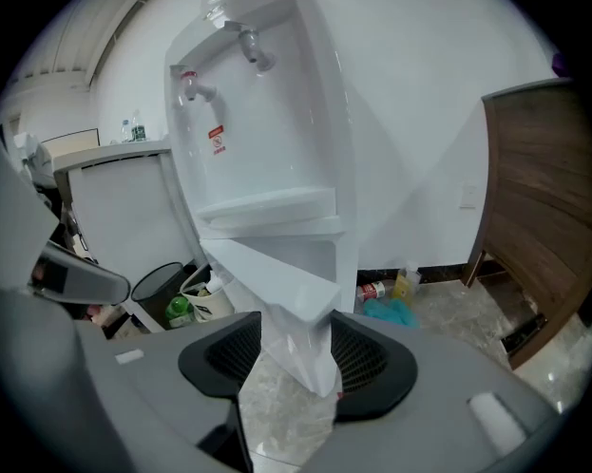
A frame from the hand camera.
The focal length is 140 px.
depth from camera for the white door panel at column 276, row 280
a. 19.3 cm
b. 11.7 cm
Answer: b.
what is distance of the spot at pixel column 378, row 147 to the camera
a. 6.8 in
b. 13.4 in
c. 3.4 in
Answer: b.
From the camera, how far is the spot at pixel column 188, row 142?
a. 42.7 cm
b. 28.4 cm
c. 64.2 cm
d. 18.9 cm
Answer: d.
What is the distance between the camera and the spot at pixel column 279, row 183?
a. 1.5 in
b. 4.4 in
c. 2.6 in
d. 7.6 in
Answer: d.
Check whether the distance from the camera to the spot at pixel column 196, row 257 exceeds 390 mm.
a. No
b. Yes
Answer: b.
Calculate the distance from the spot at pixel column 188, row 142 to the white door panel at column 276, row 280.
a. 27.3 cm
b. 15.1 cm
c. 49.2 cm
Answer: a.
